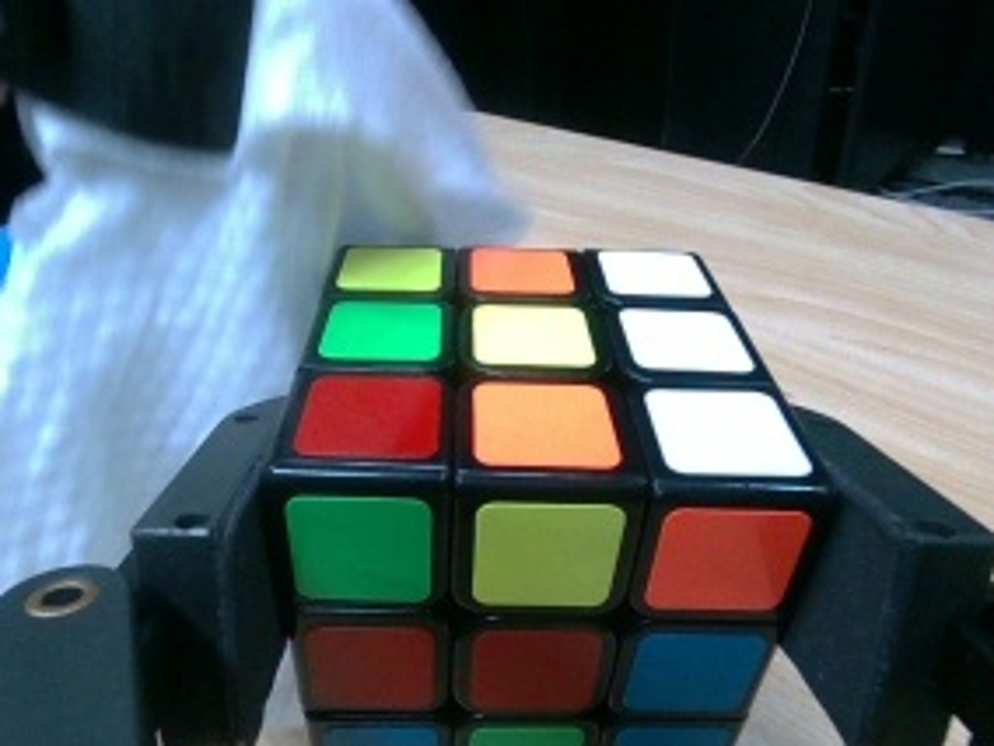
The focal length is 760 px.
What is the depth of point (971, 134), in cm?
174.8
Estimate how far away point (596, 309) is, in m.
0.092
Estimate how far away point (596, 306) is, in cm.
9.3
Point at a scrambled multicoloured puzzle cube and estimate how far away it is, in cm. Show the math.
Position in the image: (540, 527)
Edges: (274, 520), (820, 520)
Apparent size = 820 - 274 = 546 px
Real size ≈ 5.0 cm
Distance from the camera = focal length * real size / apparent size = 760 * 5.0 / 546 = 7.0 cm
